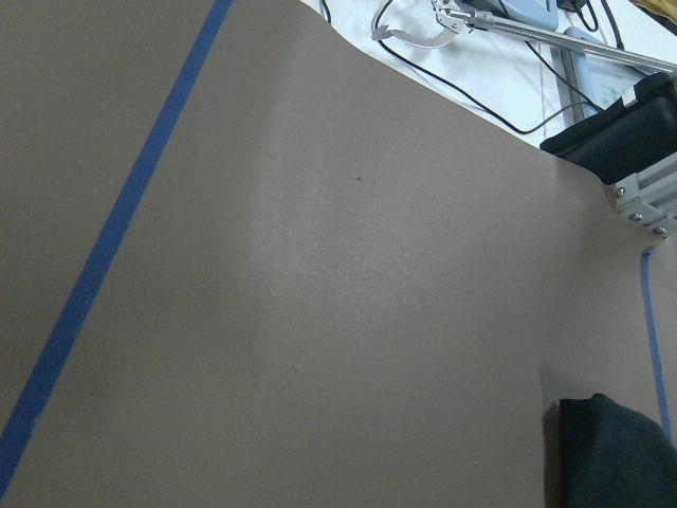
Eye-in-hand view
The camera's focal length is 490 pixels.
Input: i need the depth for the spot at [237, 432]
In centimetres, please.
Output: 22.9 centimetres.
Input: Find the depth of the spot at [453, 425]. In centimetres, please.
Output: 28.2 centimetres.
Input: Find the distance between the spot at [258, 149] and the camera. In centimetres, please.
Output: 29.7 centimetres.
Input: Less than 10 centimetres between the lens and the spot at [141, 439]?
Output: No.
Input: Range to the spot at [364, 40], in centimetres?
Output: 55.1 centimetres.
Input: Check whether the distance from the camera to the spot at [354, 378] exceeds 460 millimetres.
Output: No.
